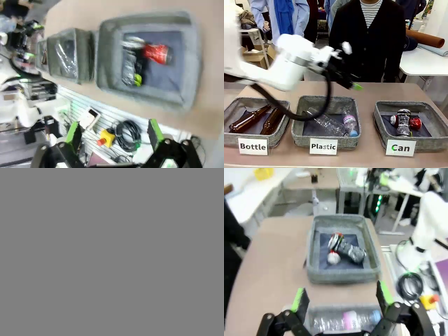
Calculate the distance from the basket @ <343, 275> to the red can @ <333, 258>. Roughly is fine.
9 cm
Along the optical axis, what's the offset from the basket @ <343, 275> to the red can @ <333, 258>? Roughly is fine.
7 cm
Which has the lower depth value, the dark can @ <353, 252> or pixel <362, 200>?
the dark can @ <353, 252>
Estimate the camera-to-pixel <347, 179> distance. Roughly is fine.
151 cm
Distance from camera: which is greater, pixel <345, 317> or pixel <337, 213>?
pixel <337, 213>
